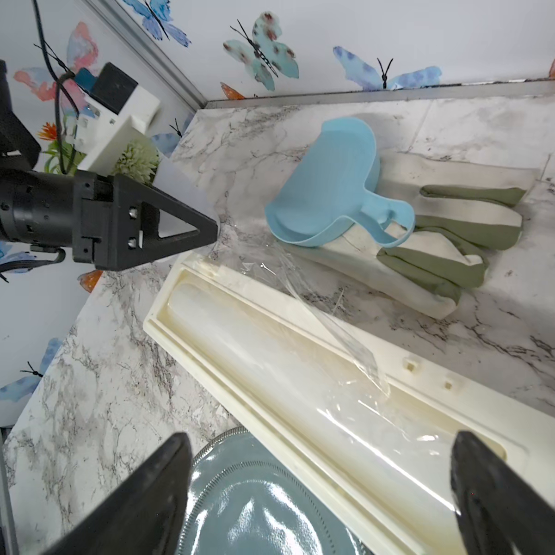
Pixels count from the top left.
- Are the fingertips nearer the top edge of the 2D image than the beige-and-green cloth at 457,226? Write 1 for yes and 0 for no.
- 0.
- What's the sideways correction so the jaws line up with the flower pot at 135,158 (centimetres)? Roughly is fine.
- For the flower pot at 135,158: 18 centimeters to the left.
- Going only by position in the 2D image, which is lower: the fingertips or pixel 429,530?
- Pixel 429,530 is lower in the 2D image.
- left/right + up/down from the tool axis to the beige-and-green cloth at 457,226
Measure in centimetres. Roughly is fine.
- That's 12 centimeters to the right and 1 centimeter up.
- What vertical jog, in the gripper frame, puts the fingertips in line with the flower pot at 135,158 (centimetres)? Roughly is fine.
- Should be 5 centimeters up.
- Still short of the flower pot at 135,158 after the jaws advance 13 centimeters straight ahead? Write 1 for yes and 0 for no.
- 1
